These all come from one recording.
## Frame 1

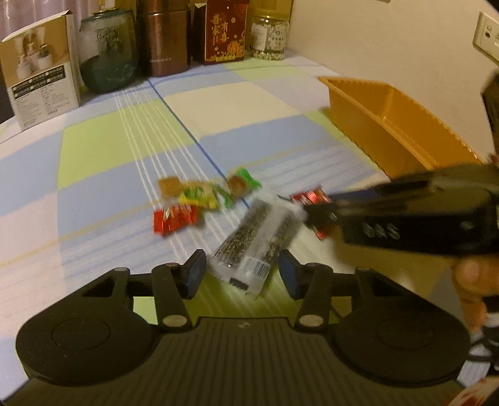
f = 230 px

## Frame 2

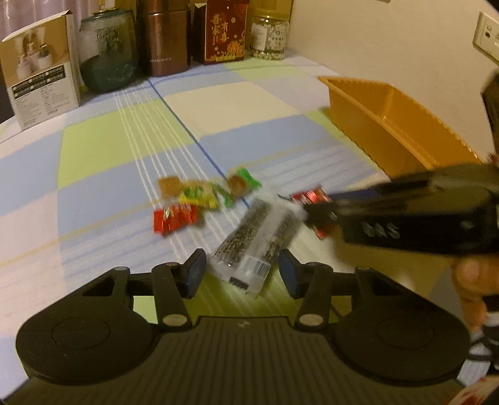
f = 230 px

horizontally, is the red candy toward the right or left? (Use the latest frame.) Left
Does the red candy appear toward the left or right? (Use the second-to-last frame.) Left
